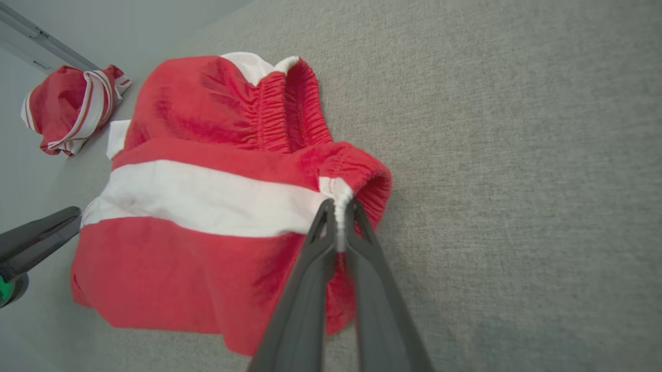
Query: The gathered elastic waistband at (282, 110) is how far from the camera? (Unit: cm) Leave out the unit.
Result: 14.9
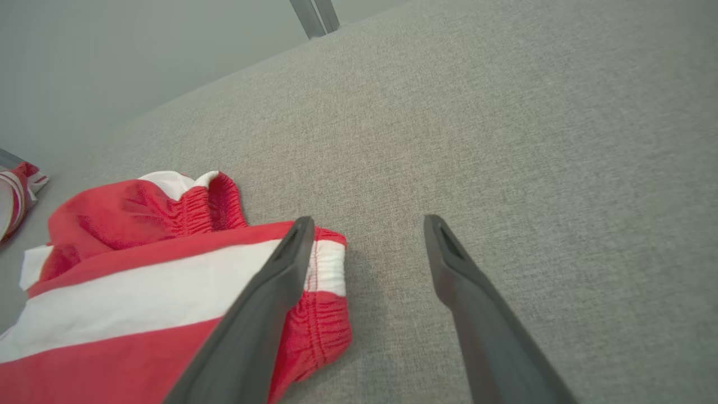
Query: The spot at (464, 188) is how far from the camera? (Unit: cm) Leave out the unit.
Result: 15.9
